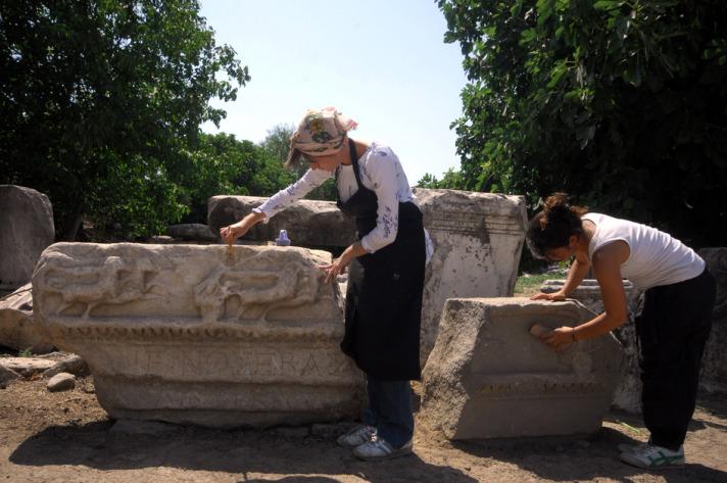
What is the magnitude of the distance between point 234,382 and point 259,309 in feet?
1.32

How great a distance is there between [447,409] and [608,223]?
119 centimetres

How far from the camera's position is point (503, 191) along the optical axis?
6891mm

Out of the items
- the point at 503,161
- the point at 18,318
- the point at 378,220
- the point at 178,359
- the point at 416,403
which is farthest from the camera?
the point at 503,161

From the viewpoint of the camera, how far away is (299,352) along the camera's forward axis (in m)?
3.25

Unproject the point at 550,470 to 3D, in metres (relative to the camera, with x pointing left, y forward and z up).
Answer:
(-0.85, 2.90, -1.03)

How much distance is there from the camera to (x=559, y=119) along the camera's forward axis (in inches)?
233

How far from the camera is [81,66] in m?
9.01

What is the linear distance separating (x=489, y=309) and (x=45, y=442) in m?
2.23

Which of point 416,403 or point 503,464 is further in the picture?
point 416,403

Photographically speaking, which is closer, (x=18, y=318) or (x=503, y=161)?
(x=18, y=318)

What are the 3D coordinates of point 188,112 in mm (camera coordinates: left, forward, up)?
(2861, 10492, 2102)

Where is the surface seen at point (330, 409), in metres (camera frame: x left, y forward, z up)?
(0.17, 3.30, -0.87)

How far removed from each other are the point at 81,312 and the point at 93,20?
24.0ft

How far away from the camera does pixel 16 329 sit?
5.05 metres

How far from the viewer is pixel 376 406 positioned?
3.02 metres

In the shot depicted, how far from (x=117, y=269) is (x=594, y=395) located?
8.14 feet

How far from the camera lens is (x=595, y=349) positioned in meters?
3.29

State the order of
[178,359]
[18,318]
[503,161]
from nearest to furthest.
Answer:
[178,359], [18,318], [503,161]

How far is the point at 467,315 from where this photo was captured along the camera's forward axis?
3256mm

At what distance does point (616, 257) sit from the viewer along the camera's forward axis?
2781 mm

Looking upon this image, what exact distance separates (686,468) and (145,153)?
8924mm
